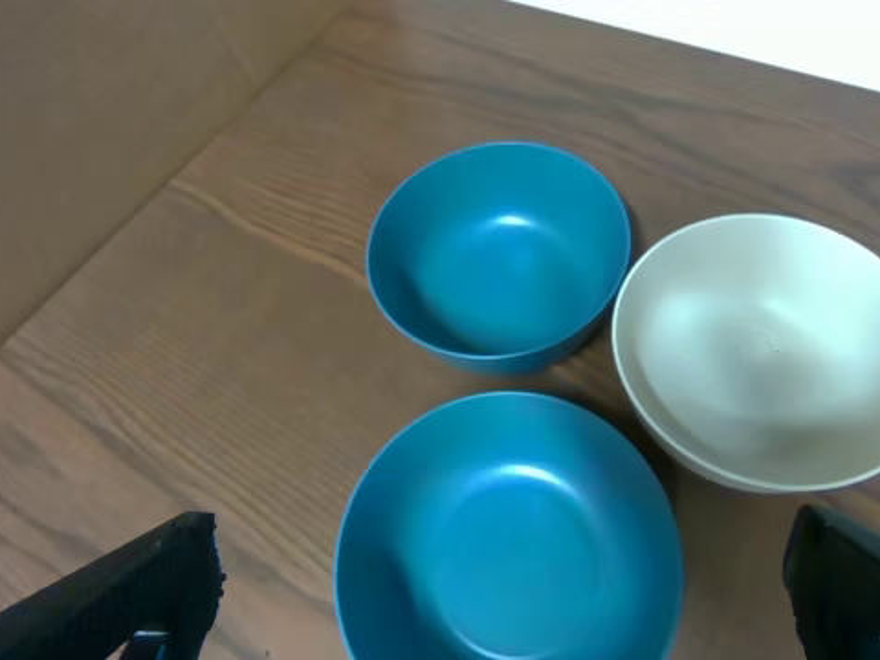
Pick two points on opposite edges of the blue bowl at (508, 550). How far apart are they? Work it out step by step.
True span ≈ 16.7 cm
Opposite edges: (341, 526), (673, 526)
Span in pixels = 673 - 341 = 332 px
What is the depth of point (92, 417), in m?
0.42
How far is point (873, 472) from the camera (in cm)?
28.3
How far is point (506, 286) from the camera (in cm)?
43.8
